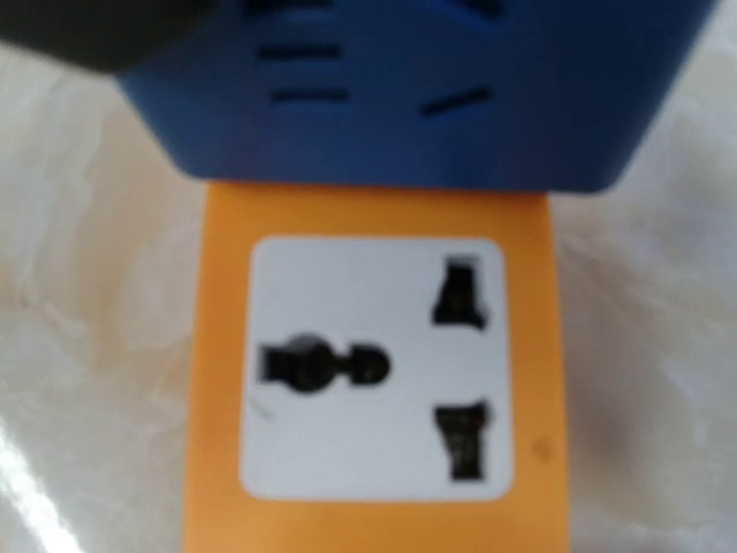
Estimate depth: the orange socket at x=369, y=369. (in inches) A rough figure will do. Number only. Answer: 3
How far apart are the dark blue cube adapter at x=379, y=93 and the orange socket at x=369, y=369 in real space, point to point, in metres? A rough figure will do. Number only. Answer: 0.03
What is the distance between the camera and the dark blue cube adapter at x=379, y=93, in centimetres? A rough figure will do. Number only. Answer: 5
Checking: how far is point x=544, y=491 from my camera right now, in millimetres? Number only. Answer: 66
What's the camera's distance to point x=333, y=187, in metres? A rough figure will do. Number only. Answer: 0.08
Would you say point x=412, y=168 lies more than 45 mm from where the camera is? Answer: Yep
